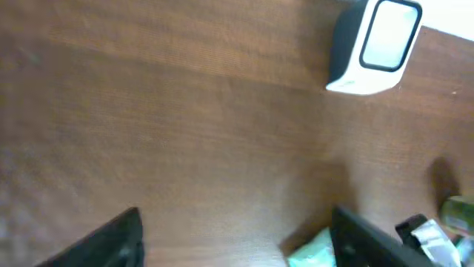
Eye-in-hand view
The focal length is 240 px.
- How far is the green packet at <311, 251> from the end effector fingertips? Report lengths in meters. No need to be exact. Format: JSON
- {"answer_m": 0.31}
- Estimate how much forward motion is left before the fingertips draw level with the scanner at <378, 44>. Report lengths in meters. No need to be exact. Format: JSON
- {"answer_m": 0.25}
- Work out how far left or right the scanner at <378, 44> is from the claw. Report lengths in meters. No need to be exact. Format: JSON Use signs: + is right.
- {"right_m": 0.18}
